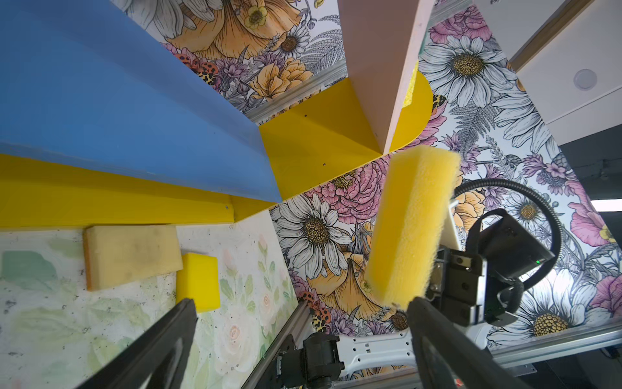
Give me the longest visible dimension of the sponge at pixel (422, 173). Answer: 0.109m
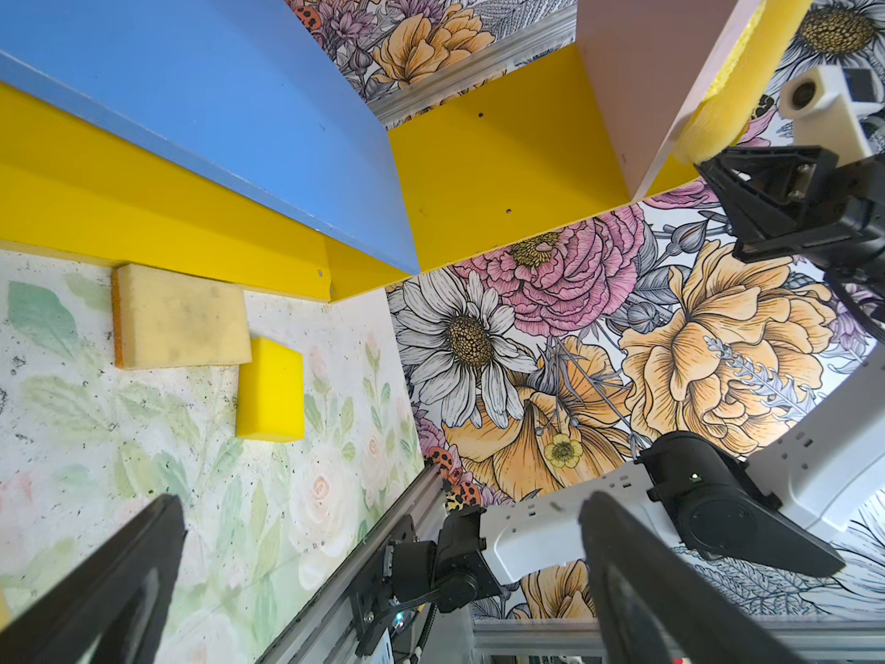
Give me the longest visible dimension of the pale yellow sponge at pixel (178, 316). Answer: 0.112m
